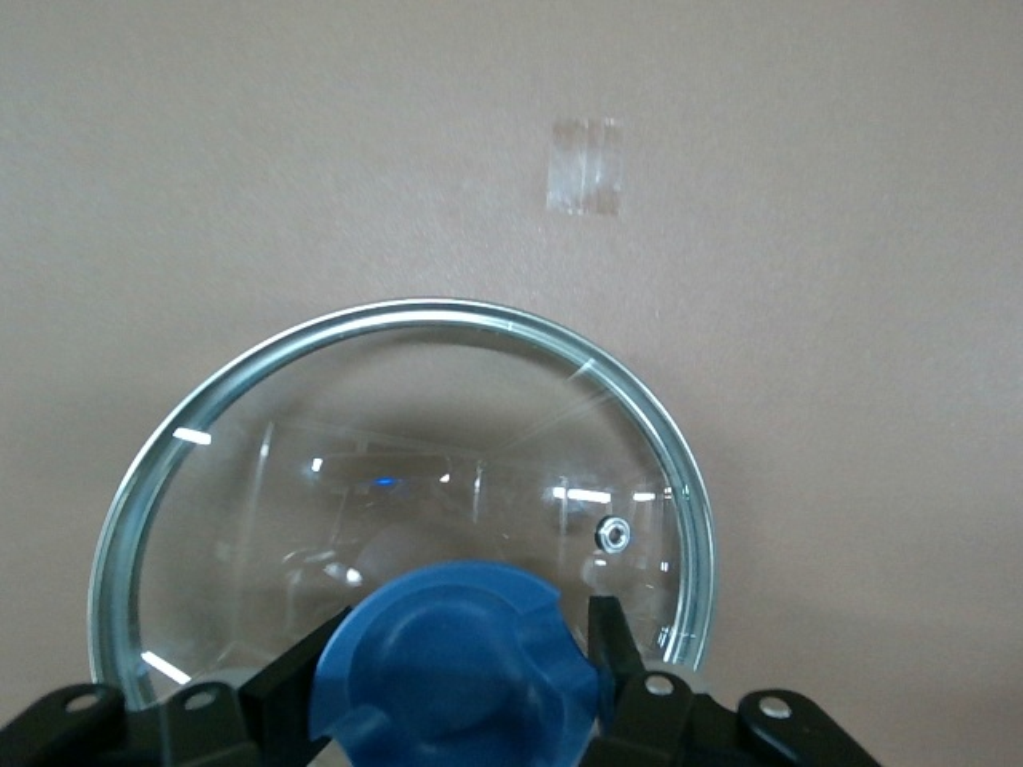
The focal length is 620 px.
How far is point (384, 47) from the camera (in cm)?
19.1
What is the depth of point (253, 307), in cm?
19.3
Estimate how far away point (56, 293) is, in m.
0.188
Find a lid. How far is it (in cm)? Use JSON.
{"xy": [386, 440], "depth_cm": 19.2}
